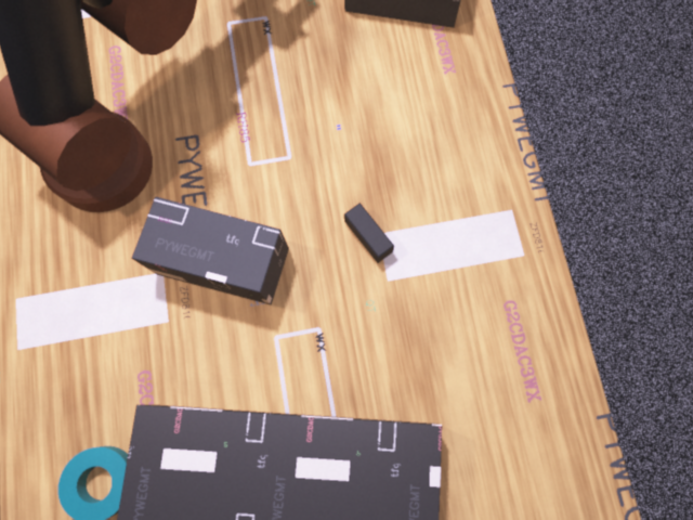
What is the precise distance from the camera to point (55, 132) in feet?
1.630

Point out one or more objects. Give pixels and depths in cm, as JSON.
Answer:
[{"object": "block", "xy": [368, 233], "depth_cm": 57.5}, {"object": "box", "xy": [212, 250], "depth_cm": 53.2}]

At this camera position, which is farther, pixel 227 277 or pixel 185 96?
pixel 185 96

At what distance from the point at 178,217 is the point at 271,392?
195 millimetres

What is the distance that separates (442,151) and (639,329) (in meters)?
0.974

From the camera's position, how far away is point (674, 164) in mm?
1436

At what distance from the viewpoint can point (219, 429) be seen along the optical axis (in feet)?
1.659

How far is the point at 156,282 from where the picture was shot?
0.596 metres

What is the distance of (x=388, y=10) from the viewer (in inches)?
25.94

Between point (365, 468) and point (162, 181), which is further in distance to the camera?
point (162, 181)

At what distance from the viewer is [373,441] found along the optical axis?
499mm

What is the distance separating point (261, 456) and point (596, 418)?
0.331 m

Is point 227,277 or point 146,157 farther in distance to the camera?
point 146,157

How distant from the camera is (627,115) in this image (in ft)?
4.840

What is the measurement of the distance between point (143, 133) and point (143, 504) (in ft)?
1.269

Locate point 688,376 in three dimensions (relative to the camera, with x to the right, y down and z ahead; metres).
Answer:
(0.821, 0.280, 1.297)

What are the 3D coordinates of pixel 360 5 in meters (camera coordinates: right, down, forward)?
(0.016, -0.301, 0.661)

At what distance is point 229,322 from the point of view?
1.913 ft
